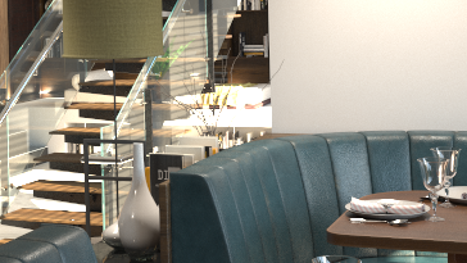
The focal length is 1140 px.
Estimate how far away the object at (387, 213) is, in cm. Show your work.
Endpoints: (346, 208), (426, 213)
Real size ≈ 26.3 cm
Size in pixels = √((426 - 346)² + (213 - 208)²) = 80 px
Depth = focal length × real size / size in pixels = 1140 × 26.3 / 80 = 374.8 cm
